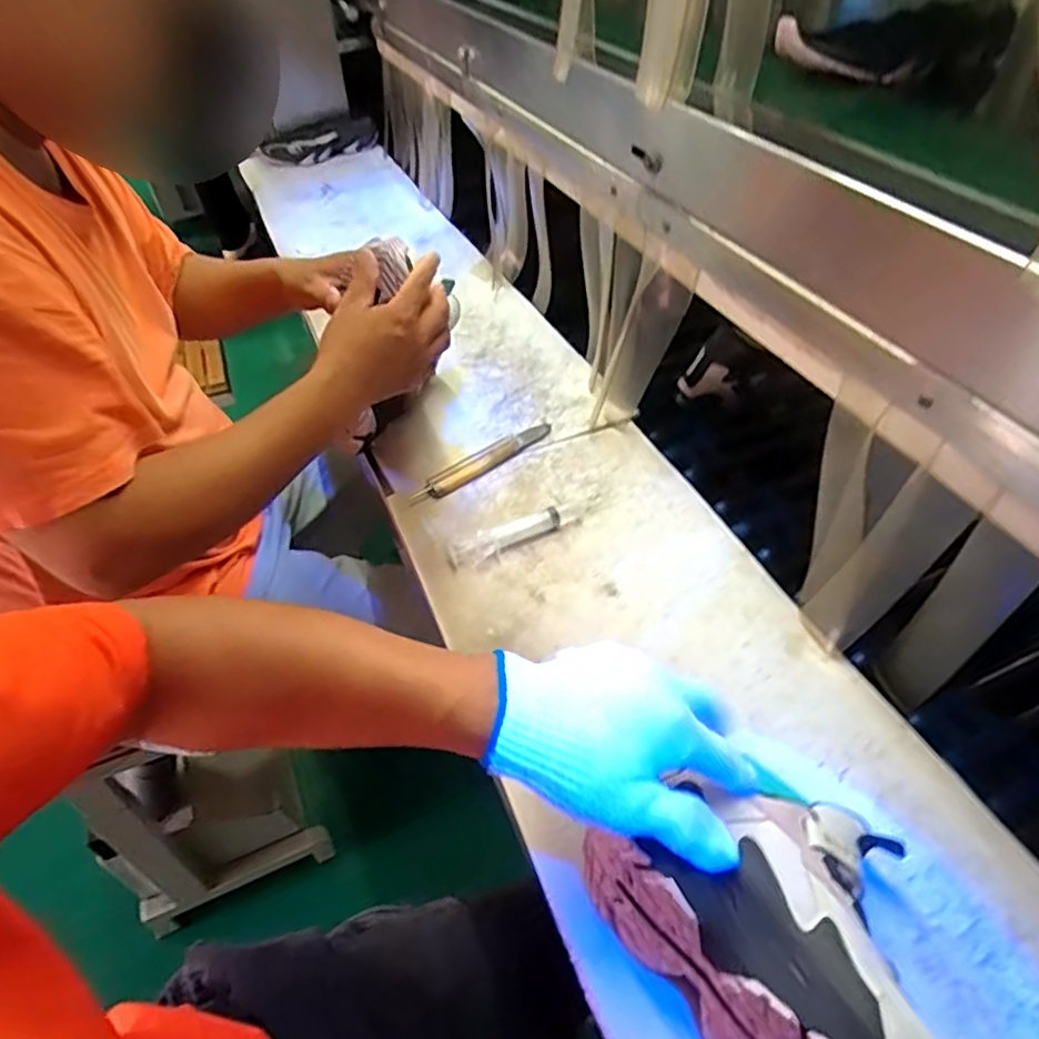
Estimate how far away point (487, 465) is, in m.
0.751
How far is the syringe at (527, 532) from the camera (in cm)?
67.1
